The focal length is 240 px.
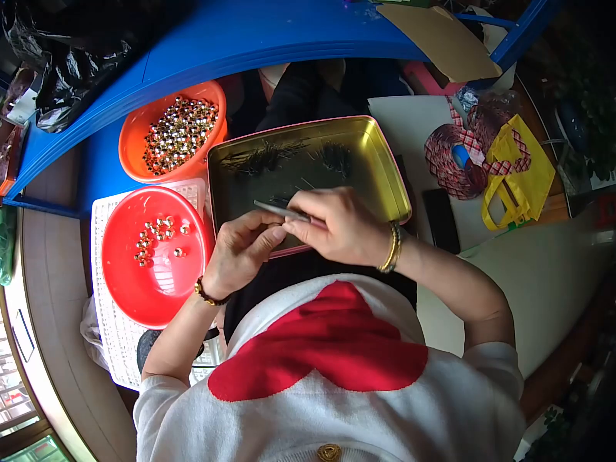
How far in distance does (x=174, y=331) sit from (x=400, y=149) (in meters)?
0.60

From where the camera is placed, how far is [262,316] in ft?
0.95

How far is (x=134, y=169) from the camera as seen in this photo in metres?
0.53

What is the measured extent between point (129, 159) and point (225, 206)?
446 millimetres

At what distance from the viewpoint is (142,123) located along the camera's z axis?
0.57 m

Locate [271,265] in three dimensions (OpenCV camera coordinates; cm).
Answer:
(-5.4, 5.2, 34.9)

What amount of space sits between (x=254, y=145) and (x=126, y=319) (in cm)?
63.5

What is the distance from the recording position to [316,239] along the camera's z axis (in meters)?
0.23

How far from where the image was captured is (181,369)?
0.795 ft

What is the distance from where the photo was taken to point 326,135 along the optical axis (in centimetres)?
42.1

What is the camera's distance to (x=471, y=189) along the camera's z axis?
491mm

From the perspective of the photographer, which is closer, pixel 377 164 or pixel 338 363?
pixel 338 363

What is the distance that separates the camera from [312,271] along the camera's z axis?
326 millimetres

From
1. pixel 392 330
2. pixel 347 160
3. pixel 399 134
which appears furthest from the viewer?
pixel 399 134

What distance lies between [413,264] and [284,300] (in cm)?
16.0

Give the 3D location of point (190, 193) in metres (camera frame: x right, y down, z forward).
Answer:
(-0.308, -0.102, 0.567)

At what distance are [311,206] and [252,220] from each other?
7.6 centimetres

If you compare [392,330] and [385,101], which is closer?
[392,330]

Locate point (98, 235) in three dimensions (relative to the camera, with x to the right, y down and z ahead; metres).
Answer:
(-0.673, 0.013, 0.542)

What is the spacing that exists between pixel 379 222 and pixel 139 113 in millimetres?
782

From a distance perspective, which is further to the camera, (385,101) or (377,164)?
(385,101)

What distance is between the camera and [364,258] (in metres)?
0.22

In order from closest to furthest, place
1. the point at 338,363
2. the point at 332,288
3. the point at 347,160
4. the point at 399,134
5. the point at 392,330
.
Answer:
the point at 338,363
the point at 392,330
the point at 332,288
the point at 347,160
the point at 399,134
